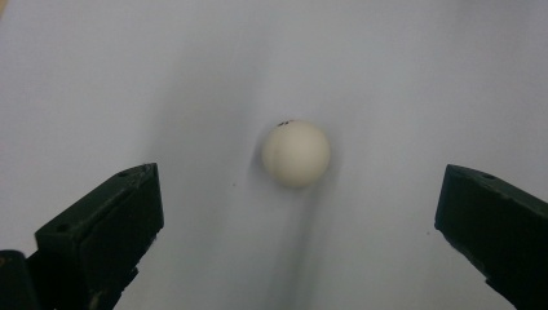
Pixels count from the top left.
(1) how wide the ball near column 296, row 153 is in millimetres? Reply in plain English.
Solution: Somewhere near 40 mm.
